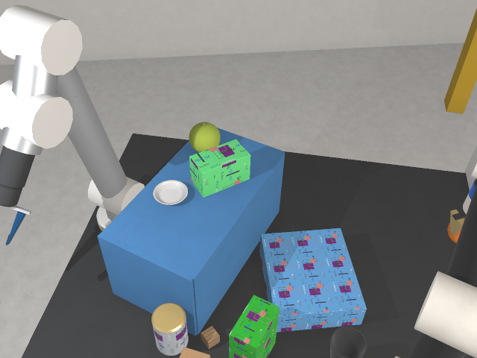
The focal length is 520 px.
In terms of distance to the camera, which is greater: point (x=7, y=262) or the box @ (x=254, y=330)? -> Point (x=7, y=262).
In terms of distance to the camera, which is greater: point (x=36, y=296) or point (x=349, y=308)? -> Point (x=36, y=296).
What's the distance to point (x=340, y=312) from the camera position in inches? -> 46.7 in.
